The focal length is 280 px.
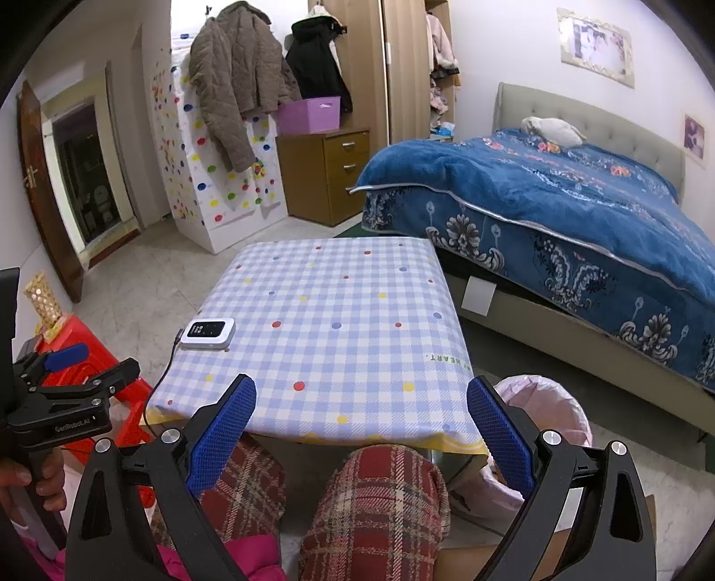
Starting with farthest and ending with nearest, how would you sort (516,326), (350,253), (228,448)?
(516,326) → (350,253) → (228,448)

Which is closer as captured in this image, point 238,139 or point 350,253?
point 350,253

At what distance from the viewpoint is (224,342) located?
1.255 ft

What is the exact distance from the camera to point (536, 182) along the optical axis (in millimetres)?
567

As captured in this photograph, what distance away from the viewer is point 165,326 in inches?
42.13

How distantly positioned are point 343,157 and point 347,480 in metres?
1.620

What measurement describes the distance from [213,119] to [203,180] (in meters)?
0.372

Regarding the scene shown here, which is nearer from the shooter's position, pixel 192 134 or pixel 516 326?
pixel 516 326

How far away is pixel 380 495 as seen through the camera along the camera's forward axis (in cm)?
21.6

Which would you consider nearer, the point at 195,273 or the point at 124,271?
the point at 195,273

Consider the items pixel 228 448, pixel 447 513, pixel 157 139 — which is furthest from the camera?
pixel 157 139

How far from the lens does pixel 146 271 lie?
1511 mm

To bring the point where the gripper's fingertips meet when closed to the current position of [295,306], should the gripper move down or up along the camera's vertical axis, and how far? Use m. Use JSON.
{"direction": "up", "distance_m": 0.032}

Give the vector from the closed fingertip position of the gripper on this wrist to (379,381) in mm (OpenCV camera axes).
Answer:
(21, 62, 212)

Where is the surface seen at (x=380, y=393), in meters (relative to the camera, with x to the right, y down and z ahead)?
(0.023, 0.110, 0.327)

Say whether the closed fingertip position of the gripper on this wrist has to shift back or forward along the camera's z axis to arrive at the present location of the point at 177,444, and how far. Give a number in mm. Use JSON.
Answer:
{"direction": "back", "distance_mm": 66}

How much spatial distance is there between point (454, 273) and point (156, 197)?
10.300 ft

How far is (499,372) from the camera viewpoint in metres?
0.808

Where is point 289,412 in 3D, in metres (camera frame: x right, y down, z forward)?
(-0.087, 0.131, 0.308)

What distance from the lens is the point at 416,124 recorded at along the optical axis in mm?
1658

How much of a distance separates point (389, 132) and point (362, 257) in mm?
1347

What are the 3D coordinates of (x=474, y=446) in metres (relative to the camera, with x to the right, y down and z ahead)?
(0.133, 0.168, 0.273)

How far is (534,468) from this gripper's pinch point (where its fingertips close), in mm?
87

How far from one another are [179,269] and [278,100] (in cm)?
121.8

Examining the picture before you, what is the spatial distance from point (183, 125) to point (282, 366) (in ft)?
4.874

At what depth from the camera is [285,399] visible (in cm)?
32.3

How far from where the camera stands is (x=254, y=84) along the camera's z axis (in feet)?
3.609
